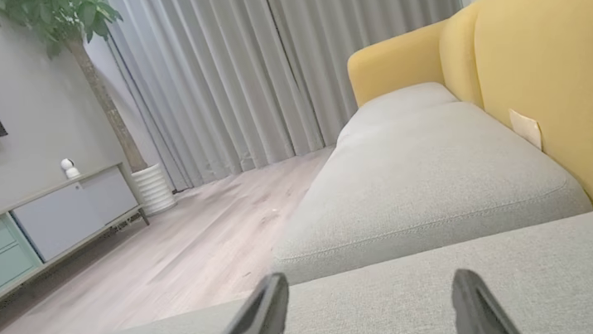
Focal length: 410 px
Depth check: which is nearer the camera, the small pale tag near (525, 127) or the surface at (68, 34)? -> The small pale tag near (525, 127).
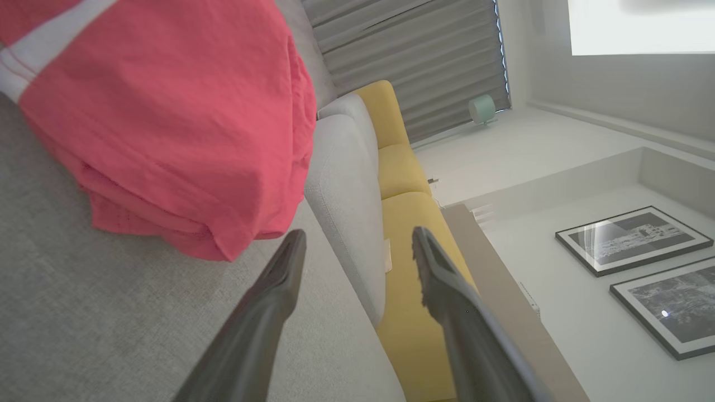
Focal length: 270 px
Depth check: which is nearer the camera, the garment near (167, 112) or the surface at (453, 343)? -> The surface at (453, 343).
